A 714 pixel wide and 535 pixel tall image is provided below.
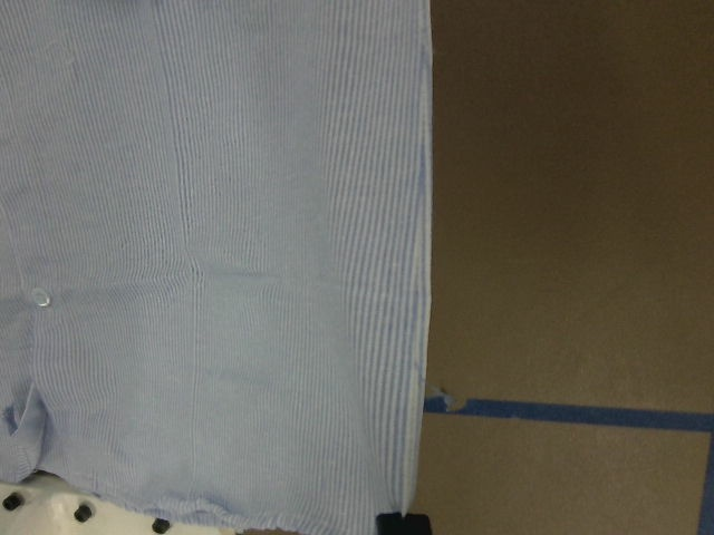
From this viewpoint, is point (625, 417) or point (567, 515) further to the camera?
point (567, 515)

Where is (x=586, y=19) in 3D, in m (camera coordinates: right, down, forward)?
(0.093, -0.101, 0.210)

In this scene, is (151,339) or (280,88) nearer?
(280,88)

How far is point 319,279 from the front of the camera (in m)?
0.214

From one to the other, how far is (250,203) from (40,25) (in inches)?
4.98

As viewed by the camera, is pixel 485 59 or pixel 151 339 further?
pixel 151 339

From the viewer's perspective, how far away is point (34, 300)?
0.259 metres

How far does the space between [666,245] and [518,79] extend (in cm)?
9.7

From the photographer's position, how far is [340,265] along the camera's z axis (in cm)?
19.5

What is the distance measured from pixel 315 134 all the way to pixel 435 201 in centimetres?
6.9

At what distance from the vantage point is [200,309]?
0.804 feet

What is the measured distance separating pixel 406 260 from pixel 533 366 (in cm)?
10.7

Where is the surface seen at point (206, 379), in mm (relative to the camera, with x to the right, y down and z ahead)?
(-71, 53, 241)

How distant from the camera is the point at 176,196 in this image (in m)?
0.241

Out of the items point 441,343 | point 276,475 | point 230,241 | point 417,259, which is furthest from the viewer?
point 441,343

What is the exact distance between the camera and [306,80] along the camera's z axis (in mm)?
208

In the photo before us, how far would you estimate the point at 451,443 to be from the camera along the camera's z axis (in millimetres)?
275

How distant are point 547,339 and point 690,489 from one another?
102mm

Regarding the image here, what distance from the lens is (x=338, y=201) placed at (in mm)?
200

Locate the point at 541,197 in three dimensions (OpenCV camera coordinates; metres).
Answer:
(0.082, -0.031, 0.232)

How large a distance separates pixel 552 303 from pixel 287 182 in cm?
13.5

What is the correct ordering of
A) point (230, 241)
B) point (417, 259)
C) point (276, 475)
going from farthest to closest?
point (230, 241) → point (276, 475) → point (417, 259)

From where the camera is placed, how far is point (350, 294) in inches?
7.36
